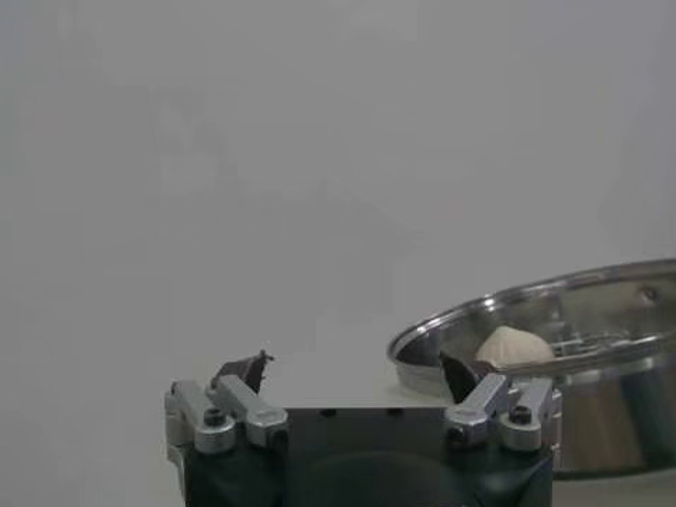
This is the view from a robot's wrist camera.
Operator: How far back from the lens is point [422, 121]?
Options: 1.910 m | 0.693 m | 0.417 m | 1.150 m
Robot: 0.693 m
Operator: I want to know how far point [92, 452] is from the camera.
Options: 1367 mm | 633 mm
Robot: 633 mm
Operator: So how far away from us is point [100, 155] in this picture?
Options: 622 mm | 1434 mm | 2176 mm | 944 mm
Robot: 622 mm
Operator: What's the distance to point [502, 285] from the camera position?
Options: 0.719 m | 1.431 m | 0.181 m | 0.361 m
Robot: 0.719 m
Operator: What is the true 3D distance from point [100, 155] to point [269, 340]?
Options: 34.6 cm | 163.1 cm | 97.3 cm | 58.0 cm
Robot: 34.6 cm
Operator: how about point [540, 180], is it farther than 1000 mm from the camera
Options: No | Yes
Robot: No
